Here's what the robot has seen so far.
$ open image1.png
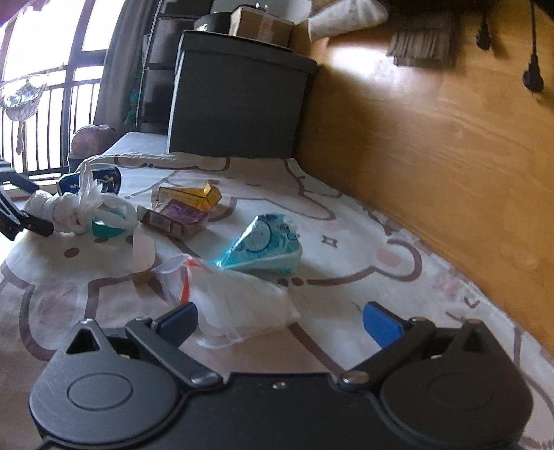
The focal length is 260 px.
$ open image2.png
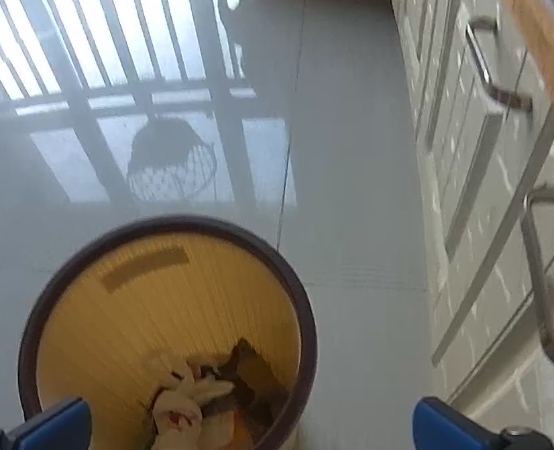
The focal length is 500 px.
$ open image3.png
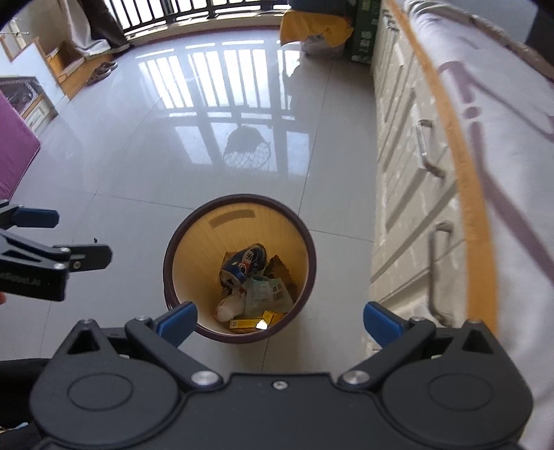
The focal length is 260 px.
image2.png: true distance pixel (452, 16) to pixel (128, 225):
38.0 cm
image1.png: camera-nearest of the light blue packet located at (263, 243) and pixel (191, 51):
the light blue packet located at (263, 243)
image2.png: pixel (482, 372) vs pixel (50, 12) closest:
pixel (482, 372)
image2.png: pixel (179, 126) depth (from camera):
90.8 cm
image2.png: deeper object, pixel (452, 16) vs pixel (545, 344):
pixel (452, 16)
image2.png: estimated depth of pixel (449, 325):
45.8 cm
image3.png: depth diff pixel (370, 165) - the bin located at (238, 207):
32.5 cm
